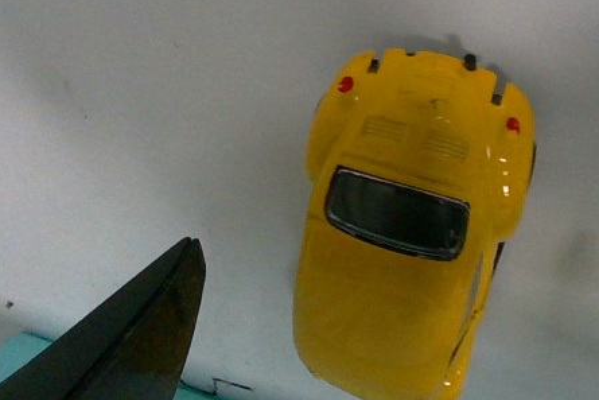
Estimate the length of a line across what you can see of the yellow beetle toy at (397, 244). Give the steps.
Physical size ≈ 7.3 cm
Edge pixels: (359, 397), (445, 53)
Size in the image = √((445 − 359)² + (397 − 53)²) = 355 px
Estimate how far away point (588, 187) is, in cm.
11.8
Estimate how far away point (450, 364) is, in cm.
10.6
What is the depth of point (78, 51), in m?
0.150
